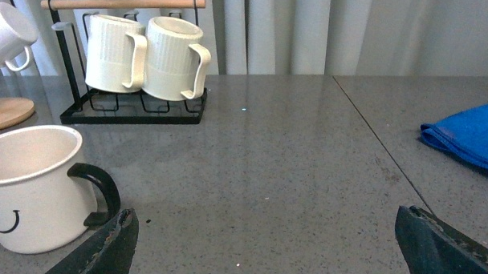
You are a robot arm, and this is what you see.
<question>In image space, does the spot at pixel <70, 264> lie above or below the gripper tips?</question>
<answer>Below.</answer>
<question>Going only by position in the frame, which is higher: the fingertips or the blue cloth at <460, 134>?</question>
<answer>The blue cloth at <460, 134>.</answer>
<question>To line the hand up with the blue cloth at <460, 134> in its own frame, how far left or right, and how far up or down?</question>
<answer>Right: 28.2 centimeters, down: 12.3 centimeters.</answer>
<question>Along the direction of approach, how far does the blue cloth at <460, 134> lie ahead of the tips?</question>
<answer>27.9 centimeters.</answer>
